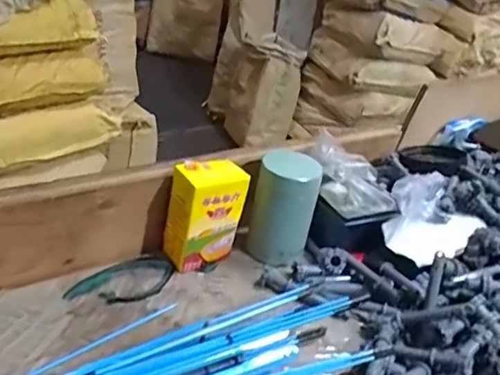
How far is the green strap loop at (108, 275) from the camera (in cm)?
51.7
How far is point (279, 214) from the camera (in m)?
0.538
